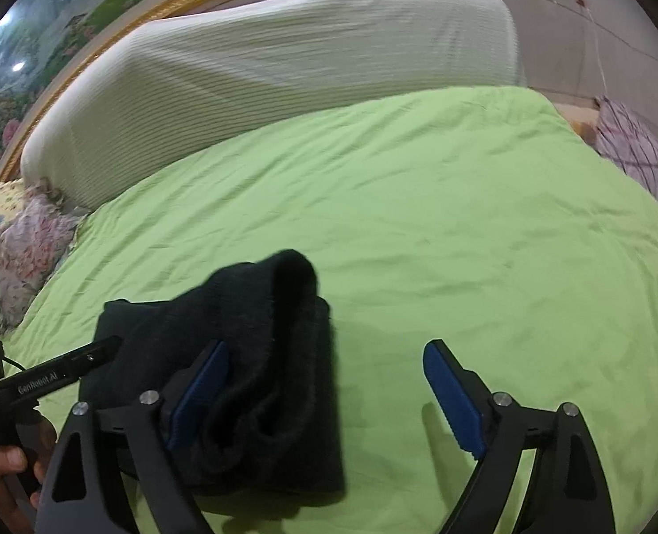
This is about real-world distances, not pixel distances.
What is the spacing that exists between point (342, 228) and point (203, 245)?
0.570 feet

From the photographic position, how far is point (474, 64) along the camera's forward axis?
0.38 meters

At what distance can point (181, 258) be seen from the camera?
0.987ft

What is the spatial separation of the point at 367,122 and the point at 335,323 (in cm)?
33.6

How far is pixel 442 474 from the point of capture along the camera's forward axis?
0.10 meters

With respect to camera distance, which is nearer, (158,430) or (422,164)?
(158,430)

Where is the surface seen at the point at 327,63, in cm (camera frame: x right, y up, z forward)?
(-0.1, 36.1, 38.8)

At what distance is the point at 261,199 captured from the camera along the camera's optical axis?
32.7 centimetres

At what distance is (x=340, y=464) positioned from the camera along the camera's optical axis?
0.379ft

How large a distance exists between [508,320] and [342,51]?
490 mm

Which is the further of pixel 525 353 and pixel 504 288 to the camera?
pixel 504 288

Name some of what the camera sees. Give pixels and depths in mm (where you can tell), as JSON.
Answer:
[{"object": "plaid cloth", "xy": [630, 140]}, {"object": "pants", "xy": [258, 353]}, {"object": "gold-framed painting", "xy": [1, 92]}, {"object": "striped white headboard cushion", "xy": [284, 65], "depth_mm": 381}]

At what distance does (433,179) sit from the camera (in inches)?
10.25

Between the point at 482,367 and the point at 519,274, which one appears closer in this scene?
the point at 482,367

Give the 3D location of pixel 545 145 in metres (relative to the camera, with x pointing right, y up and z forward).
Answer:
(0.300, 0.169, 0.261)

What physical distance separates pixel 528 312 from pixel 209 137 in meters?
0.54

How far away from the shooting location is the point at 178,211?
369 mm

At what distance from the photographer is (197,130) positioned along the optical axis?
42.3 cm
